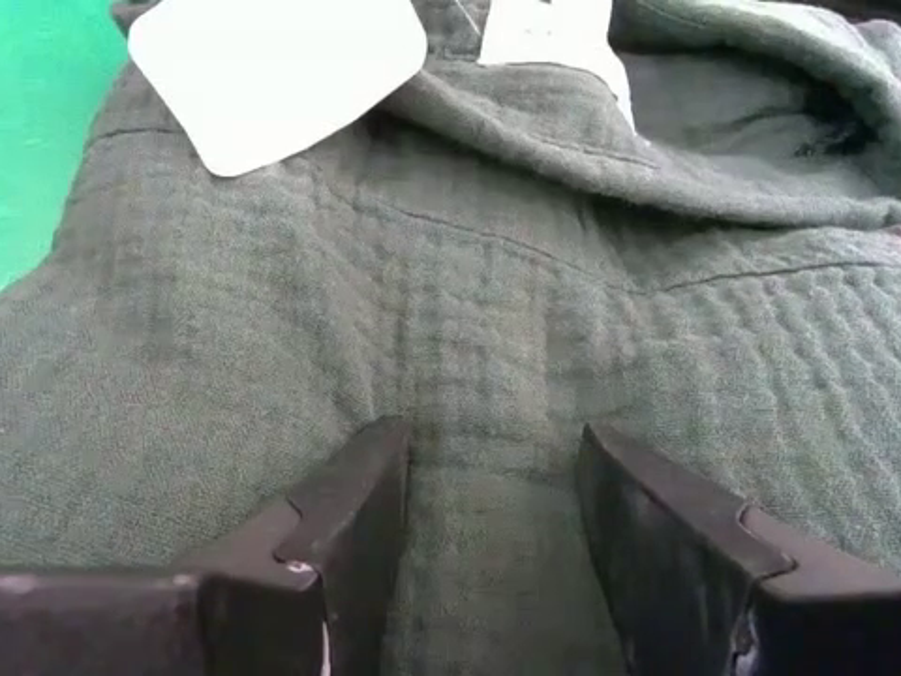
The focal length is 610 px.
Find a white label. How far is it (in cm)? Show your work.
Location: (269, 72)
Edge pixels: (154, 88), (397, 88)
Span in the image = 397 − 154 = 243 px
Actual span ≈ 5.4 cm
Distance = focal length × actual span ÷ span in the image = 610 × 5.4 ÷ 243 = 13.6 cm
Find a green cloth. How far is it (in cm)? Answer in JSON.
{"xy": [507, 271], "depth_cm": 12.6}
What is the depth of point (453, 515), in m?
0.098
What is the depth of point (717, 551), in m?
0.062
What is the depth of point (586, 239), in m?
0.135
